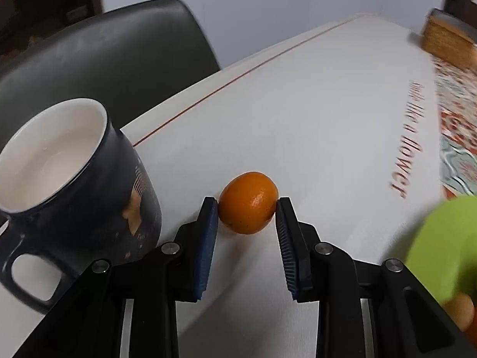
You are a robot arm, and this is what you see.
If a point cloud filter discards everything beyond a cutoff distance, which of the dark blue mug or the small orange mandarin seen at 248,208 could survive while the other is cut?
The dark blue mug.
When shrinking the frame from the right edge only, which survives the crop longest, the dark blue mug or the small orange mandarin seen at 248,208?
The dark blue mug.
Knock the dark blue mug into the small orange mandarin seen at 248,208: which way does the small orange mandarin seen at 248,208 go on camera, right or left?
Right.
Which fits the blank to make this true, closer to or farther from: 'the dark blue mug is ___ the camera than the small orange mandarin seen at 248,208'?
Closer to.
